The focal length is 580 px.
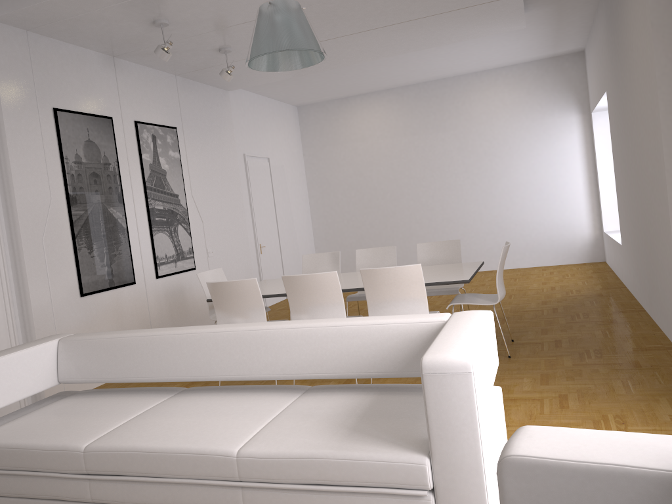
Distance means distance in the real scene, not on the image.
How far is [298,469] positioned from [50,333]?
12.5 ft

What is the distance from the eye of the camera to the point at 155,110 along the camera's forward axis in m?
6.85

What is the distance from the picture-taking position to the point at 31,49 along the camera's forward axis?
523 centimetres

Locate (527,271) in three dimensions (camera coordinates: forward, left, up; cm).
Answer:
(972, -319, -53)

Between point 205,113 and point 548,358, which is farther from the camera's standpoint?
point 205,113

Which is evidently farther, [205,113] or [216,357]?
[205,113]

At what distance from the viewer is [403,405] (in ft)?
8.16

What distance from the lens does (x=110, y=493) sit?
8.09 ft

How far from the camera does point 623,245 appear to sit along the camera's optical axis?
7.19 meters

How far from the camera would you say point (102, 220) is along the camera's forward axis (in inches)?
229

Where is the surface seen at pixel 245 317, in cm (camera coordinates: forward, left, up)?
(486, 75, -65)

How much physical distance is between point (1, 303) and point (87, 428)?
275cm

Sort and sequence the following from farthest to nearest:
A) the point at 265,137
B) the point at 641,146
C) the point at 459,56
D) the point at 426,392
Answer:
the point at 265,137 → the point at 459,56 → the point at 641,146 → the point at 426,392

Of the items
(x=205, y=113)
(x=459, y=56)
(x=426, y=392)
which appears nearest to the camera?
(x=426, y=392)

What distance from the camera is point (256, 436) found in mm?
2349

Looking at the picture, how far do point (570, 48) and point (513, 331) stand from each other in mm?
5675

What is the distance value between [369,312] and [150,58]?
156 inches

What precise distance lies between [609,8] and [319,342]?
5387mm

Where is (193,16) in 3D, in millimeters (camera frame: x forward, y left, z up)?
(5362, 1315, 2056)

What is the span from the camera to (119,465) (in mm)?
2429

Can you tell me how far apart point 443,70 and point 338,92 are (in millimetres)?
1908

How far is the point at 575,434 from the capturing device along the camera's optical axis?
1.26 m

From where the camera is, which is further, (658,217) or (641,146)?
(641,146)
